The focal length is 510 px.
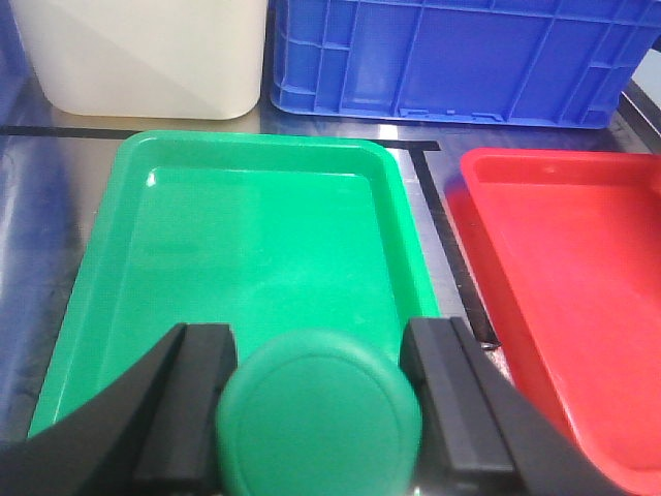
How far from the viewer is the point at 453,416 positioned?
8.5 cm

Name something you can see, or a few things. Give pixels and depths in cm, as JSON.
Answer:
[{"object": "green tray", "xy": [258, 238], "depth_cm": 44.3}, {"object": "green button", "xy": [317, 414], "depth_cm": 8.8}]

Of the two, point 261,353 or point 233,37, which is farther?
point 233,37

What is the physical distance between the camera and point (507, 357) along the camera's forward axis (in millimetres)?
390

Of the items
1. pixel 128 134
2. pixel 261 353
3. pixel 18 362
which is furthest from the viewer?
pixel 128 134

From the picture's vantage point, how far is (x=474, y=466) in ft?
0.243

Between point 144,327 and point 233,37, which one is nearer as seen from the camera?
point 144,327

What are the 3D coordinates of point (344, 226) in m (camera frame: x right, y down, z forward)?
(0.024, 0.000, 0.463)

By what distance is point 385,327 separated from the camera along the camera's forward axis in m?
0.394

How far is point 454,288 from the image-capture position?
43.0cm

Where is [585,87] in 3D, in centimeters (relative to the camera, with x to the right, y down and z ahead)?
(30.2, -15.8, 58.1)

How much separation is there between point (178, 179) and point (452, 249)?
0.263 m

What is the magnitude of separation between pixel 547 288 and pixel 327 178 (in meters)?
0.224

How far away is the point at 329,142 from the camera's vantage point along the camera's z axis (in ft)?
1.647

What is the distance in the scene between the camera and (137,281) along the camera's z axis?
396mm

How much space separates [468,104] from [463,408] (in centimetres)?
54.9

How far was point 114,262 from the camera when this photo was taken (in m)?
0.389

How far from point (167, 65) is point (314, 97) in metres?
0.157
